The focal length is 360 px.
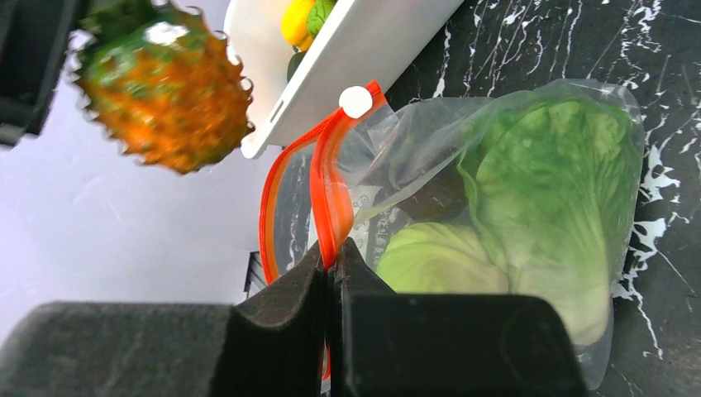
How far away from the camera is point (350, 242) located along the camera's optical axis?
139mm

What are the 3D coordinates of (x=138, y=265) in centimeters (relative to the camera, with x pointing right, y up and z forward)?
(-39.9, -11.8, 66.7)

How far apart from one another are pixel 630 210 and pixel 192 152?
0.315 meters

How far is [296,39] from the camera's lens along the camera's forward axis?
1.942 ft

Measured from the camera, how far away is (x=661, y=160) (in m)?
0.252

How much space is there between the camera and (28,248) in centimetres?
56.8

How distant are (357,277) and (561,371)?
0.072m

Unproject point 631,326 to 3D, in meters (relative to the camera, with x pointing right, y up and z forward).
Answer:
(0.204, -0.090, 0.258)

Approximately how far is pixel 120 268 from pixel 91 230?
87 millimetres

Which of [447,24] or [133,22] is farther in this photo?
[447,24]

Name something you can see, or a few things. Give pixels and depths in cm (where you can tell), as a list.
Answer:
- orange-red zipper (326, 190)
- pale-green cabbage (438, 260): 25.9 cm
- leafy lettuce (562, 182): 26.8 cm

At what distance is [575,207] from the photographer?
26.4 cm

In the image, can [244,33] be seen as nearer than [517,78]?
No

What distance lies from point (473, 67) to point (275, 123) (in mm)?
229

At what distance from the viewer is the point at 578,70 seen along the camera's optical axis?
0.300 metres

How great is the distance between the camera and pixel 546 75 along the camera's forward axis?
1.048 ft

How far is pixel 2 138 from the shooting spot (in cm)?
18.5

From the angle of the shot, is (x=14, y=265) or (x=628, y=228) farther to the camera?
(x=14, y=265)
